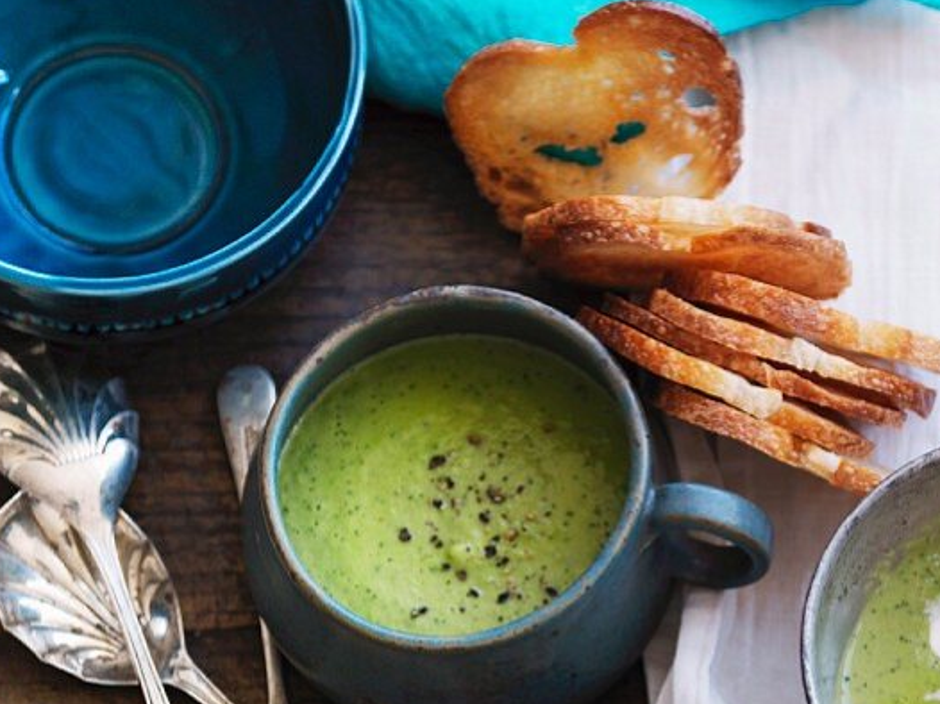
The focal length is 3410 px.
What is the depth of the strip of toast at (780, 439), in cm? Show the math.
Edges: (656, 391), (877, 486)
Actual size ≈ 5.8 cm
Size in pixels = √((877 - 656)² + (486 - 391)²) = 241 px
Distance = focal length × actual size / size in pixels = 3410 × 5.8 / 241 = 82.1 cm
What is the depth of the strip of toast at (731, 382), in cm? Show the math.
Edges: (586, 307), (860, 458)
Actual size ≈ 7.5 cm
Size in pixels = √((860 - 586)² + (458 - 307)²) = 313 px
Distance = focal length × actual size / size in pixels = 3410 × 7.5 / 313 = 81.7 cm
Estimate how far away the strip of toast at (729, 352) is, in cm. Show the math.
Edges: (602, 302), (905, 408)
Actual size ≈ 7.8 cm
Size in pixels = √((905 - 602)² + (408 - 302)²) = 321 px
Distance = focal length × actual size / size in pixels = 3410 × 7.8 / 321 = 82.9 cm
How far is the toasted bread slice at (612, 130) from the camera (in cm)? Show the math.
Edges: (446, 118), (744, 118)
Actual size ≈ 7.4 cm
Size in pixels = 744 - 446 = 298 px
Distance = focal length × actual size / size in pixels = 3410 × 7.4 / 298 = 84.7 cm
